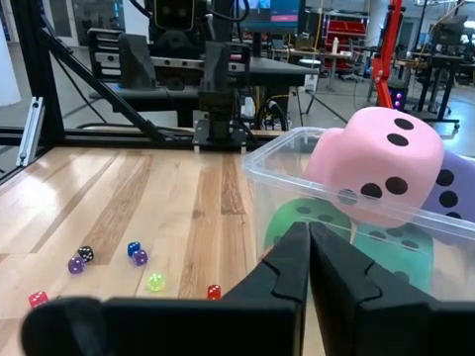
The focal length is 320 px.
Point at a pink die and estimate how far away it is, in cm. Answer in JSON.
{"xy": [379, 158], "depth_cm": 24.6}
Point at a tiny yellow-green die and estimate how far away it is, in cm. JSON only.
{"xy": [156, 280], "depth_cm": 36.2}
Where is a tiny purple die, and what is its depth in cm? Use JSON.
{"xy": [140, 256], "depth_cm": 38.4}
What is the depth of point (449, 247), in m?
0.259
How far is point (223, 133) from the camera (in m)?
0.758
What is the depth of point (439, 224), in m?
0.244
